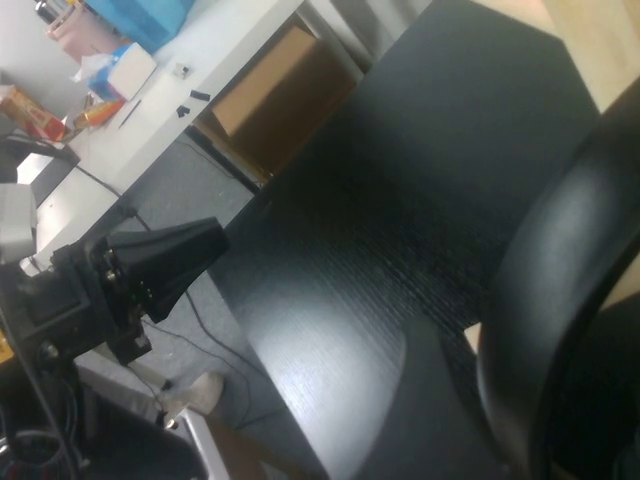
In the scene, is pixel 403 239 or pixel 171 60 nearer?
pixel 403 239

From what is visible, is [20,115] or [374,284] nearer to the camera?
[374,284]

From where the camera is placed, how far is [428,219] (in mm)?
535

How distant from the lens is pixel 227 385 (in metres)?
1.481

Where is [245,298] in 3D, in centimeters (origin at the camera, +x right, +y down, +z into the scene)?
(-7.0, 5.5, 63.8)

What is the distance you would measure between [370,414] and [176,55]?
855mm

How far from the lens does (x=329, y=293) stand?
557 mm

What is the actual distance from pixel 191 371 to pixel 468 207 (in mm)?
1235

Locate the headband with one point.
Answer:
(560, 301)

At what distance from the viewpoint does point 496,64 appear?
2.021 ft

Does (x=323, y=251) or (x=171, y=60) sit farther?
(x=171, y=60)

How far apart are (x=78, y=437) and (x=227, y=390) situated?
110.6 cm

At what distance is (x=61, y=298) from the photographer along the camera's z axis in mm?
365

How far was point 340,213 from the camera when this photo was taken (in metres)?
0.624

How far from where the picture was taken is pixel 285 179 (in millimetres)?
739

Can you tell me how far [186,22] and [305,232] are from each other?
2.374ft

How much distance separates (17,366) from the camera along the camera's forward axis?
362 mm

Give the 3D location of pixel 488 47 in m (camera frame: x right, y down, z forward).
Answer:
(0.187, -0.211, 0.644)
